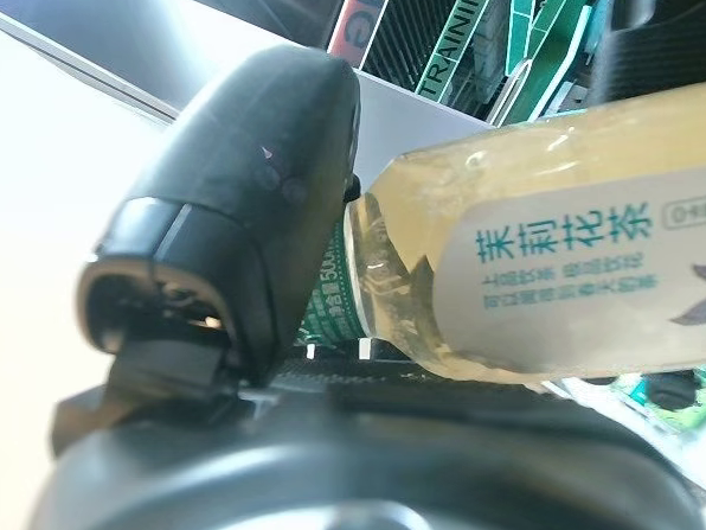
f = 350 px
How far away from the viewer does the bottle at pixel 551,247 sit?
7.7 centimetres
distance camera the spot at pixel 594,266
7.6 centimetres
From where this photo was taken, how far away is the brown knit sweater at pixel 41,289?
Not found
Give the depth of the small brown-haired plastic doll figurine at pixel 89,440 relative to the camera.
Can't see any small brown-haired plastic doll figurine
